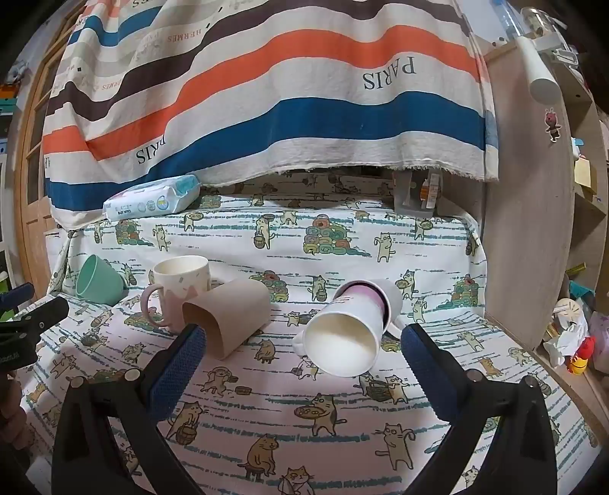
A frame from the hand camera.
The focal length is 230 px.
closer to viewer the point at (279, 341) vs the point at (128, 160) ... The point at (279, 341).
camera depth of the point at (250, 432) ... 6.0 inches.
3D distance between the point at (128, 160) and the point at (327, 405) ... 23.6 inches.
